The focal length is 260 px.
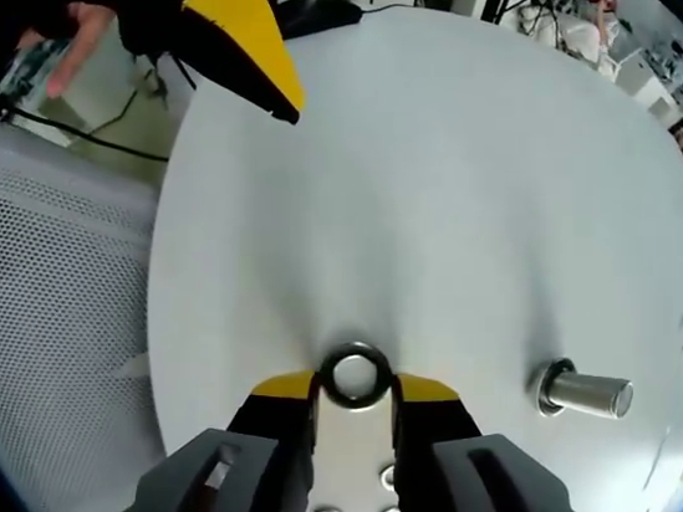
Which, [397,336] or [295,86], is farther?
[397,336]

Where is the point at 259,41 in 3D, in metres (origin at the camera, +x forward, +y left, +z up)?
(0.047, 0.020, 0.053)

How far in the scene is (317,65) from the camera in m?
0.179

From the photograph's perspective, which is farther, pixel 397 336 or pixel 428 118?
pixel 428 118

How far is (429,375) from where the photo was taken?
0.120 metres

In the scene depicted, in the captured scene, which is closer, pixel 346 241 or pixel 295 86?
pixel 295 86

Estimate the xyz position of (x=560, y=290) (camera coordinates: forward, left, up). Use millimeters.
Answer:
(127, -142, -21)

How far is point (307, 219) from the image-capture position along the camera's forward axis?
0.143 meters

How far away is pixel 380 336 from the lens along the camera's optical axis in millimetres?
126

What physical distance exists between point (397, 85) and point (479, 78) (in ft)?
0.282

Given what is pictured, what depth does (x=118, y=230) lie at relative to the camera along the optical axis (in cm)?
13.4

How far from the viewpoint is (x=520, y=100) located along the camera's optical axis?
0.554 ft

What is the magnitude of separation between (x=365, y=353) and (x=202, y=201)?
5.22 inches

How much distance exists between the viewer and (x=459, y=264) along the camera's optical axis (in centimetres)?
13.4

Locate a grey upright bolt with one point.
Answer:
(584, 393)

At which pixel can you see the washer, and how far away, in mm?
(356, 374), 122 mm

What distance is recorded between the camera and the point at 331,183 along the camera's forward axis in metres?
0.148

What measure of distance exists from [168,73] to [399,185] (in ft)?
2.671

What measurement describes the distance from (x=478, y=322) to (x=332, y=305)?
0.079 metres
